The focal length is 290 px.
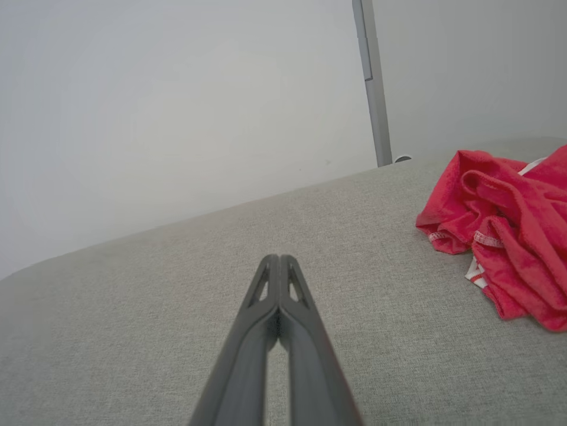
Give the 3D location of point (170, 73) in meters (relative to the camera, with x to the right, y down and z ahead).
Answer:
(-0.222, -0.273, 0.582)

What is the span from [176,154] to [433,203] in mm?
576

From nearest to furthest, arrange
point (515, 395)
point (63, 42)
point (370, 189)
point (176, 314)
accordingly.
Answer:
point (515, 395), point (176, 314), point (370, 189), point (63, 42)

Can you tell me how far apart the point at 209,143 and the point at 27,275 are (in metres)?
0.449

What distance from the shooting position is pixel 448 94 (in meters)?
0.630

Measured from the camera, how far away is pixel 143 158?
672mm

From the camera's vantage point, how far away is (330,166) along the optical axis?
2.179 ft

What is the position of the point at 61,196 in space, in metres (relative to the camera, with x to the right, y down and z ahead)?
(-0.571, -0.042, 0.729)

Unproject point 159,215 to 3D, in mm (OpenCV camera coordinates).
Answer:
(-323, 6, 745)

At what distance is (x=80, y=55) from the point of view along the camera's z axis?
0.566 m

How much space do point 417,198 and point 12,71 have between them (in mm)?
798

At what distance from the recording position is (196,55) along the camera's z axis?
56.5 cm

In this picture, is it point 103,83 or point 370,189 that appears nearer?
point 370,189

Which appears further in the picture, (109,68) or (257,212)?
(109,68)

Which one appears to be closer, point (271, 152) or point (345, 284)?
point (345, 284)

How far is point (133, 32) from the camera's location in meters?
0.546

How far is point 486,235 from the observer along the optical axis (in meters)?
0.197

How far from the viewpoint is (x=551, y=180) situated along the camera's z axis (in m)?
0.228

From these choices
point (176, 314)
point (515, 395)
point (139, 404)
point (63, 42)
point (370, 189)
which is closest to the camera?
point (515, 395)

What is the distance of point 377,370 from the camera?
180mm

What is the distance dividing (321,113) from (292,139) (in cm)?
7.8

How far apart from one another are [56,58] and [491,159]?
2.442ft

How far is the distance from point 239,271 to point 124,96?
513 millimetres
